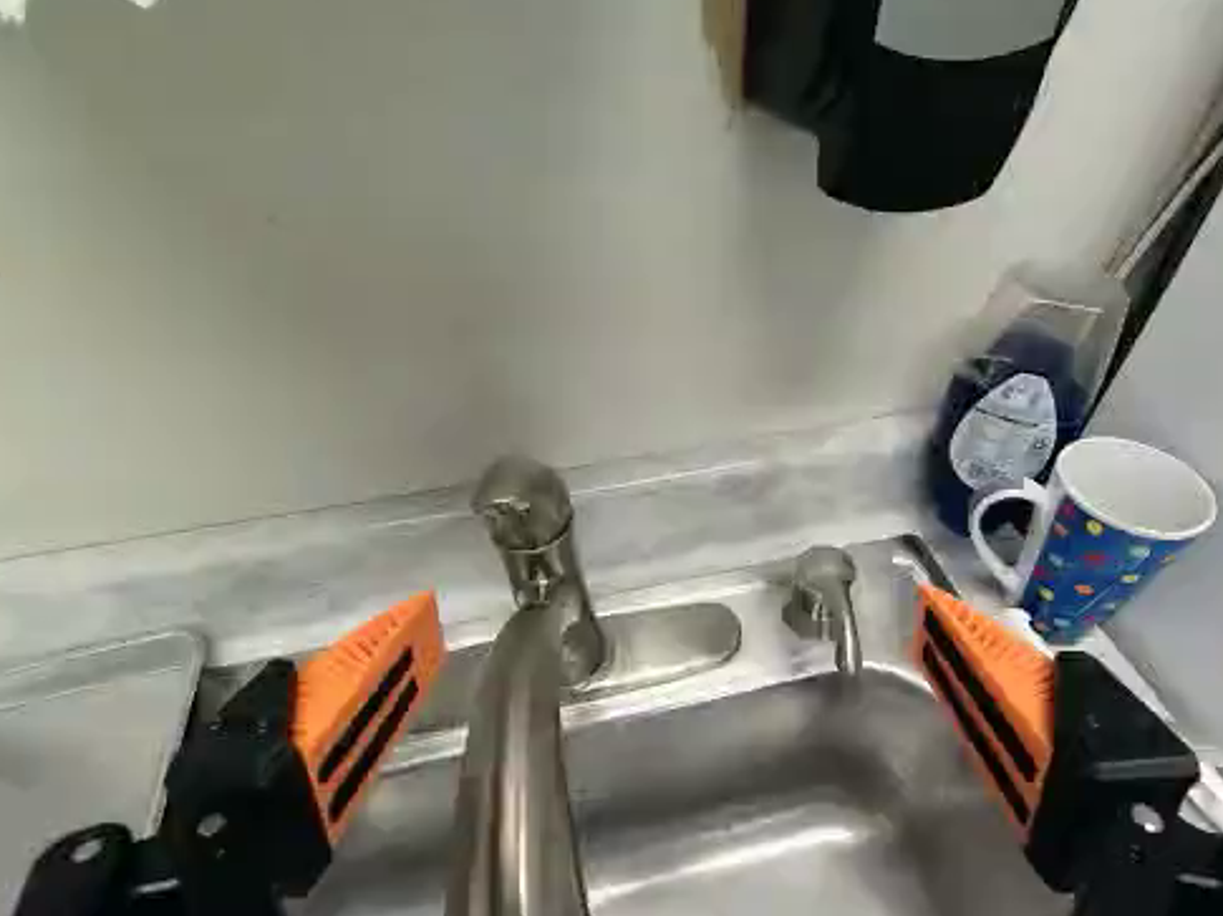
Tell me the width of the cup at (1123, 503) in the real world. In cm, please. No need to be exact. Around 9 centimeters across.
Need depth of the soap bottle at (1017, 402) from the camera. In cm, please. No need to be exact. 40 centimeters from the camera.
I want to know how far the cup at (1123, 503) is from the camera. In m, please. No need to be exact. Looks like 0.37 meters.
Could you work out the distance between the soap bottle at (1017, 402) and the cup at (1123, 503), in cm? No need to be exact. 9 centimeters or so.
